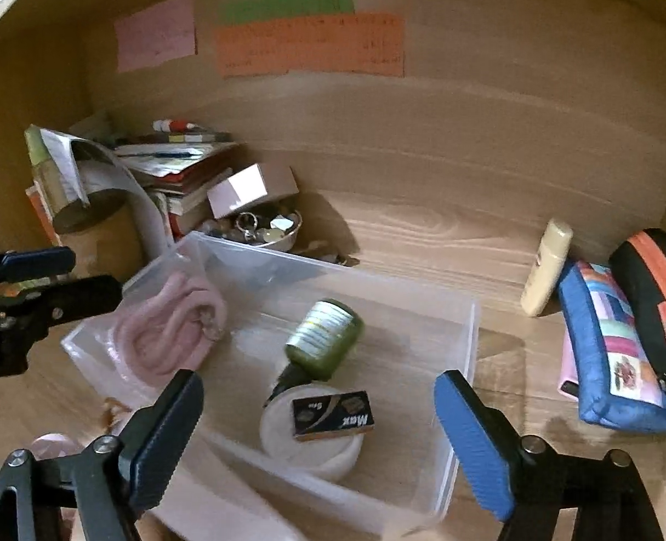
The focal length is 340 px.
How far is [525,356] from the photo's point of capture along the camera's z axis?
272 mm

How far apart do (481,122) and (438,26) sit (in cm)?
10.1

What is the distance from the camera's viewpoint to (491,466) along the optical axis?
0.216ft

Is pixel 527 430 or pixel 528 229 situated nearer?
pixel 527 430

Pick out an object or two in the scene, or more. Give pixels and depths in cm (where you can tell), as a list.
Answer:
- blue pencil case (613, 356)
- clear plastic container (460, 362)
- black-and-orange case (662, 307)
- white round jar (312, 449): 17.9 cm
- green bottle (323, 334): 23.5 cm
- pink coiled cord (169, 334)

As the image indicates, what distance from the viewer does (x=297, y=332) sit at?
0.238 m

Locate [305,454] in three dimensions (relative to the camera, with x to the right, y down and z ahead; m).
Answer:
(-0.015, 0.107, 0.177)

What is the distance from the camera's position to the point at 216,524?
121mm

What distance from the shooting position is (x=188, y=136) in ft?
1.088

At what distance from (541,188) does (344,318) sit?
0.241m

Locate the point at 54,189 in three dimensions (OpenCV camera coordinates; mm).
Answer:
(-319, -99, 285)

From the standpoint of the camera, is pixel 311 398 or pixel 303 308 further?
pixel 303 308

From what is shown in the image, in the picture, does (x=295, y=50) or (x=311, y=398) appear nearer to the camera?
(x=311, y=398)

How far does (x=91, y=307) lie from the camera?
124mm

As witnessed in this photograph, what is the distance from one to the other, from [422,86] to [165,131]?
0.310m

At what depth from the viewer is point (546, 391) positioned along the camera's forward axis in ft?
0.782

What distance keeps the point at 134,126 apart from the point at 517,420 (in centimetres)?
57.1

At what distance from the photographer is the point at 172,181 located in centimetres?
30.1
